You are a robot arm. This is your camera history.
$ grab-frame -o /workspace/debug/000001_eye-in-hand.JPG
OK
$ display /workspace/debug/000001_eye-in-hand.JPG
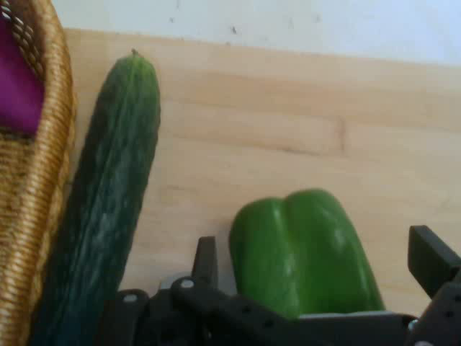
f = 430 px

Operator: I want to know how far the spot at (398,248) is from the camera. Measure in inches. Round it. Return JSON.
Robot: {"result_in": 10}
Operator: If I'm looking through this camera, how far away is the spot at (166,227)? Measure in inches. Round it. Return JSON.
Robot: {"result_in": 10}
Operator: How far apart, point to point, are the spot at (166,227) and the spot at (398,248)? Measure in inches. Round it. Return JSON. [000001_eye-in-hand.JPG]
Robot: {"result_in": 5}
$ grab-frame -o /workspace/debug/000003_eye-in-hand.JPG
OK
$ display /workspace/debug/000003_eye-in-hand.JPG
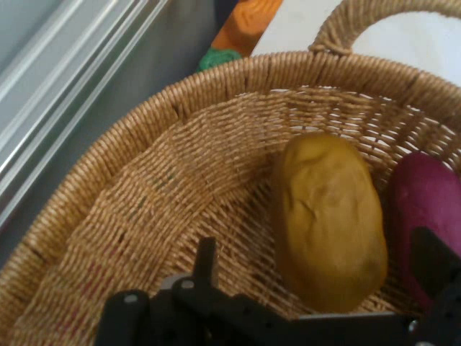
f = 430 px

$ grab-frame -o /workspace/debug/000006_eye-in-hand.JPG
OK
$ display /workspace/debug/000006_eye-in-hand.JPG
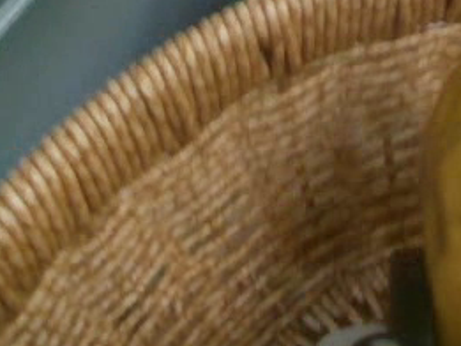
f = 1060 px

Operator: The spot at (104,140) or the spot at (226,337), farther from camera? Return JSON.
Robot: {"result": "spot at (226,337)"}
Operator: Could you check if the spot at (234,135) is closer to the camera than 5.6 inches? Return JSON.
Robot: {"result": false}
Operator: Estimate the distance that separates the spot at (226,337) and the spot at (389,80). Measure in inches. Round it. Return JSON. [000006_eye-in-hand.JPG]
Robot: {"result_in": 3}
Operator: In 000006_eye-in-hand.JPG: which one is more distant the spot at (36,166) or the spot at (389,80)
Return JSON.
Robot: {"result": "spot at (389,80)"}
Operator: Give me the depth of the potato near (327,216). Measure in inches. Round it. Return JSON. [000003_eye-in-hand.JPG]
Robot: {"result_in": 8}
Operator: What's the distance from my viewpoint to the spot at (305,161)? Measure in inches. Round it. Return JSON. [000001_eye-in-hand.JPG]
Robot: {"result_in": 11}
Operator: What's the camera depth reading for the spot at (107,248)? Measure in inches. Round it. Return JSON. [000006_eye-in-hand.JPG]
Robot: {"result_in": 9}
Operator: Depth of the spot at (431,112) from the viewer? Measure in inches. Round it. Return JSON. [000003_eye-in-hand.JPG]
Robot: {"result_in": 9}
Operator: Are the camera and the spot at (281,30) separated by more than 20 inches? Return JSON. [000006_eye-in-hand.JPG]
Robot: {"result": false}
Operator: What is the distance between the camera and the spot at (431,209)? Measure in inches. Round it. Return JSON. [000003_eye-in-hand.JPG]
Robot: {"result_in": 9}
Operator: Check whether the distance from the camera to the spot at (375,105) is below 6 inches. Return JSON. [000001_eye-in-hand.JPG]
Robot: {"result": false}
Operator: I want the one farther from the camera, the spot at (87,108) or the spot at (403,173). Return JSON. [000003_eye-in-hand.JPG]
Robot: {"result": "spot at (87,108)"}
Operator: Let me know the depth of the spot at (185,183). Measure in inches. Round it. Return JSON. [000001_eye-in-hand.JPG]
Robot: {"result_in": 10}
